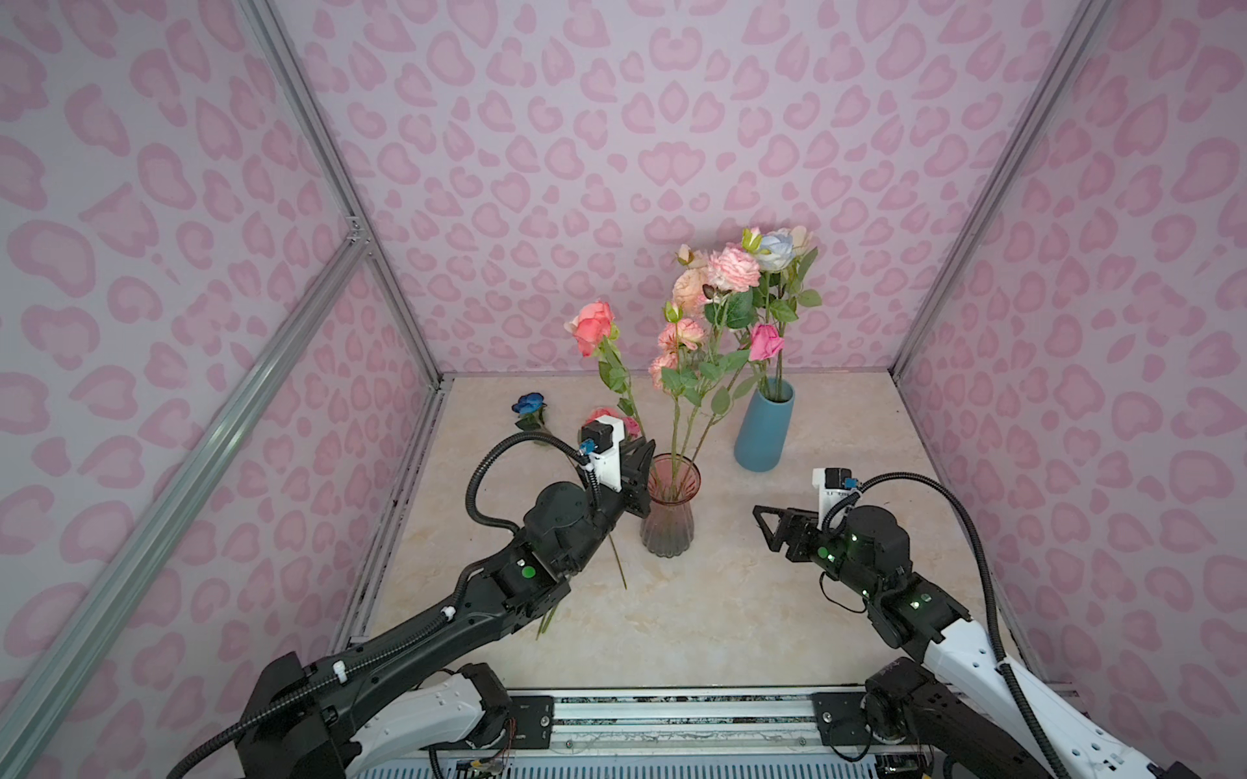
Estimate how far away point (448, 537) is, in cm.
95.5
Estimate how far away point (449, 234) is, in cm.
98.1
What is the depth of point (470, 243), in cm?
99.8
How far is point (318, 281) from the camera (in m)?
0.835
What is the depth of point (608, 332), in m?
0.710
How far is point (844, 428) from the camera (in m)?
1.125
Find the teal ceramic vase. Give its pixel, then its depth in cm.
(759, 448), 103.9 cm
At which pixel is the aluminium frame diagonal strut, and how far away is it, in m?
(303, 316), 0.772 m
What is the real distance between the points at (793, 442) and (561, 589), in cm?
70.6
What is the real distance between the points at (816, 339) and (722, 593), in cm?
66.3
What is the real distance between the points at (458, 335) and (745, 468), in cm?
74.6
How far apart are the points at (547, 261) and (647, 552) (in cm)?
63.4
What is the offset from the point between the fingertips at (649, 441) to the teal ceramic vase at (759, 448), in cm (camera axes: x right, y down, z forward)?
24.1, 3.4, 34.3
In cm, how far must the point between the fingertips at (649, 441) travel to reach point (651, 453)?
2.1
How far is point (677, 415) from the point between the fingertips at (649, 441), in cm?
9.5
